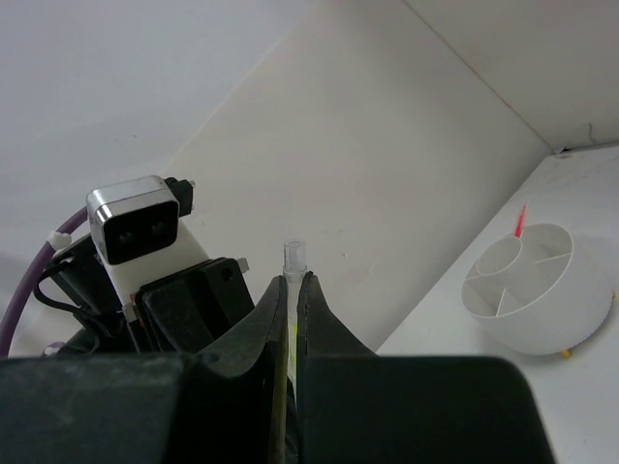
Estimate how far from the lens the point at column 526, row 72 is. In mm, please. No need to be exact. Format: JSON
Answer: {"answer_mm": 683}
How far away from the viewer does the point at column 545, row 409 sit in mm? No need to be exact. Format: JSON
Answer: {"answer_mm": 403}
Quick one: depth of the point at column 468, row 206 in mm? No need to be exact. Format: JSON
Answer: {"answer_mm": 801}
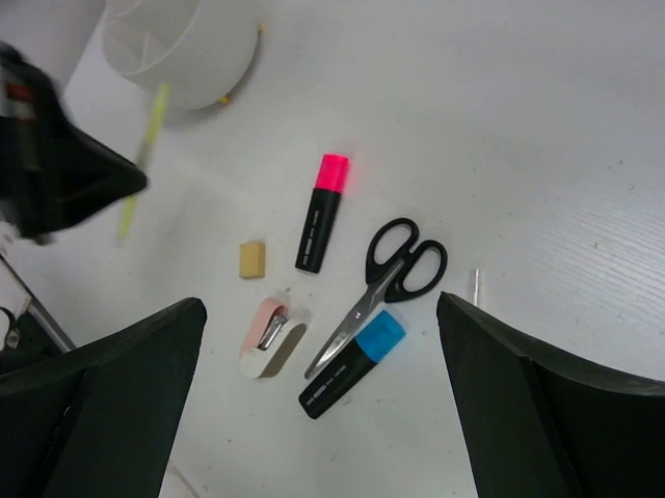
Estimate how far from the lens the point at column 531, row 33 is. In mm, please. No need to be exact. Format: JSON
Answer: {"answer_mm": 315}
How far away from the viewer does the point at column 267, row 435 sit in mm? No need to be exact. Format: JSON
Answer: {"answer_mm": 352}
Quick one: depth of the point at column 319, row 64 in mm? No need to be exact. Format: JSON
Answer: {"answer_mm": 405}
